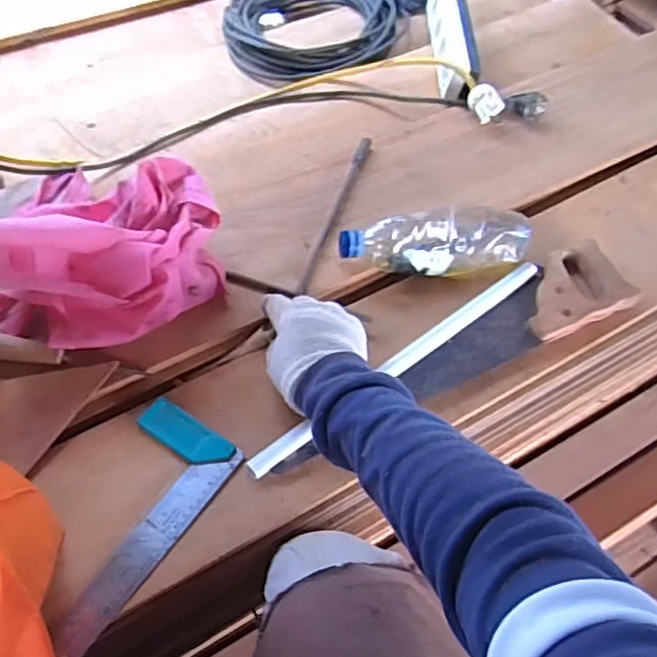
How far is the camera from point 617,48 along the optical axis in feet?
3.85

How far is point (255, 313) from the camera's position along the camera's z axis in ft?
2.33

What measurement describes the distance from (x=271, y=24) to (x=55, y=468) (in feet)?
2.96

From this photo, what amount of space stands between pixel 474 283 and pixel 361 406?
1.114 ft

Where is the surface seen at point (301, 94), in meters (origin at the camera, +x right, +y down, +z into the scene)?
(-0.050, -0.354, 1.024)

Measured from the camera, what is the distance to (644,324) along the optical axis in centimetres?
82.7

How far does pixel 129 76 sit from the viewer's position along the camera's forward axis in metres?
1.05

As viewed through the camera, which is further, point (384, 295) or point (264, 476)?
point (384, 295)

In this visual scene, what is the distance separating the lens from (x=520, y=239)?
785 mm

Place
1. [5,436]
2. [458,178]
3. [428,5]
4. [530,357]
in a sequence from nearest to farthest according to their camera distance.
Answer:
1. [5,436]
2. [530,357]
3. [458,178]
4. [428,5]

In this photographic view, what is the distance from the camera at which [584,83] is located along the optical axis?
1.08 m

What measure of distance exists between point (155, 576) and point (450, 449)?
0.957 feet

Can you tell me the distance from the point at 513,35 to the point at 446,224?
608 mm

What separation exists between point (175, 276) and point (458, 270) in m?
0.36

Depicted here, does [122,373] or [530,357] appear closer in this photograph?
[122,373]

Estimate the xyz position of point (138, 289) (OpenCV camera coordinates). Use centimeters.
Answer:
(-18.8, -3.7, 59.6)

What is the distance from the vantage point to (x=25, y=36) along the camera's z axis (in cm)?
109.3

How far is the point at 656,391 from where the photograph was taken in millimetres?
1081

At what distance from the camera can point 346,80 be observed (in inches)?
40.40

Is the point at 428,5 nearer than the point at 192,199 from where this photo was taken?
No

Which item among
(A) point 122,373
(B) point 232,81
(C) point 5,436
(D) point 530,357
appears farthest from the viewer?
(B) point 232,81

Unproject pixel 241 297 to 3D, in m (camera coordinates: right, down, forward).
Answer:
(-0.104, -0.032, 0.719)

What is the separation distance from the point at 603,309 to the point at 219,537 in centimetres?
51.5
